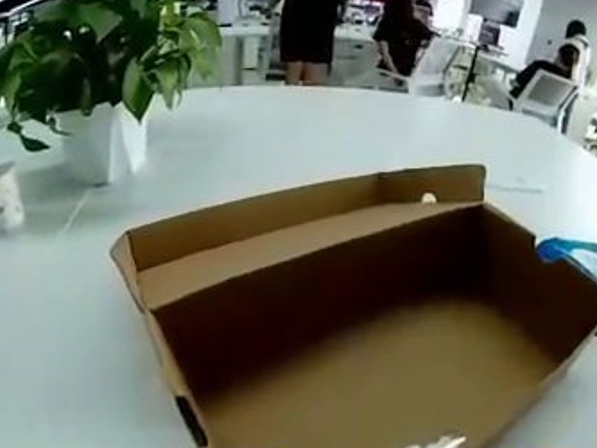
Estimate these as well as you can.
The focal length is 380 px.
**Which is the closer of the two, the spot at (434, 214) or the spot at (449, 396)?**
spot at (449, 396)

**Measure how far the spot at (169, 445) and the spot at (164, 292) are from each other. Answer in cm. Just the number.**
10.2

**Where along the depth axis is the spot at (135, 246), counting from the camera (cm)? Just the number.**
32.9

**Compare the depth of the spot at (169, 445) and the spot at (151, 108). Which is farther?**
spot at (151, 108)

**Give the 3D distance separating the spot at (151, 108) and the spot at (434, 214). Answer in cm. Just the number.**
81.3

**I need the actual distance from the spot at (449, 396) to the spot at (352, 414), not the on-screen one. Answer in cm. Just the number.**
7.5

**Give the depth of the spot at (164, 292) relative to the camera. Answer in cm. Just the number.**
22.6

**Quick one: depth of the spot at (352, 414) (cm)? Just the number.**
23.2

